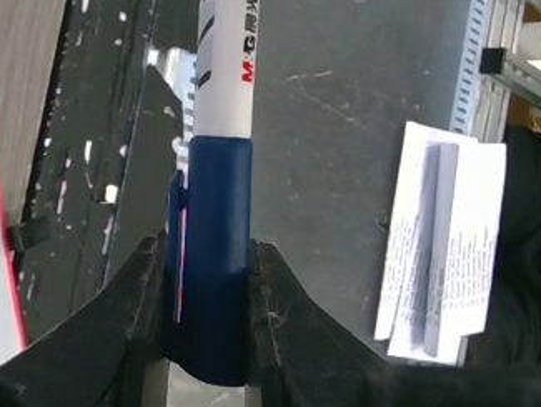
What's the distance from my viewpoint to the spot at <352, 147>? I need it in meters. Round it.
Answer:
It's 0.65 m away.
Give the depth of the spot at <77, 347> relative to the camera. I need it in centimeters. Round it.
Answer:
That's 9 cm.
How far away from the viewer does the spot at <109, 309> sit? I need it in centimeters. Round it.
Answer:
Roughly 10 cm.
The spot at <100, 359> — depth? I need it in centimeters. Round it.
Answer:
Somewhere near 8 cm.
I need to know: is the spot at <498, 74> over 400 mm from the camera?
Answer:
Yes.
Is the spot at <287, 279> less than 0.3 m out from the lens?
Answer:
Yes.
